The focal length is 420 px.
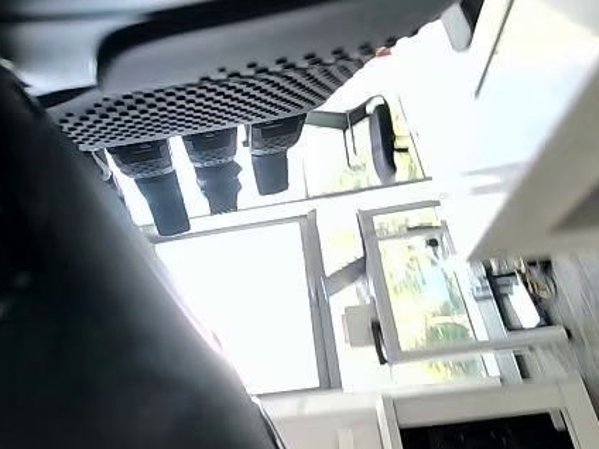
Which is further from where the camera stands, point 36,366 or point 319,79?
point 319,79

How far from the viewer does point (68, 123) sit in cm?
8.2

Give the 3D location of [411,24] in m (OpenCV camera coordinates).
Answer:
(0.017, -0.031, 0.067)

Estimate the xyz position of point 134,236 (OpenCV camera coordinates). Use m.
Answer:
(-0.028, 0.002, 0.072)

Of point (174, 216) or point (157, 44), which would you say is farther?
point (174, 216)

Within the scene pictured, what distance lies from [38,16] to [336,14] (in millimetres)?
38

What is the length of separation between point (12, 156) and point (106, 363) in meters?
0.032

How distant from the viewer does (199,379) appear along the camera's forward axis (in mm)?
75

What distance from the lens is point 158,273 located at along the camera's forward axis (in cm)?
7.5

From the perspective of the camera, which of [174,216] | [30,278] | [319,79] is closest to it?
[30,278]

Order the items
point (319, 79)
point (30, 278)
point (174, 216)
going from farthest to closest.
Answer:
point (174, 216)
point (319, 79)
point (30, 278)

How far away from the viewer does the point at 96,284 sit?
0.200 feet

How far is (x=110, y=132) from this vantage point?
90 mm

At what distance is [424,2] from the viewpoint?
2.44 inches

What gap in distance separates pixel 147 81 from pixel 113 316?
0.037 meters

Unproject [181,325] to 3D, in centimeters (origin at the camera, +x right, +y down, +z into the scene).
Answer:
(-2.1, 1.8, 7.5)

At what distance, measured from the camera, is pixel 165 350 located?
7.0 centimetres

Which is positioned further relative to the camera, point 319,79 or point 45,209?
point 319,79

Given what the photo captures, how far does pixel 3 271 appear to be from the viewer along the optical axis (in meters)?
0.051

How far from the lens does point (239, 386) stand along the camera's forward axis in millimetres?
88

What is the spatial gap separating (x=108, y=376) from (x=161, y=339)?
0.010 m

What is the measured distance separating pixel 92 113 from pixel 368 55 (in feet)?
0.172

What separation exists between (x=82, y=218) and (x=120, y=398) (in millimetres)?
27
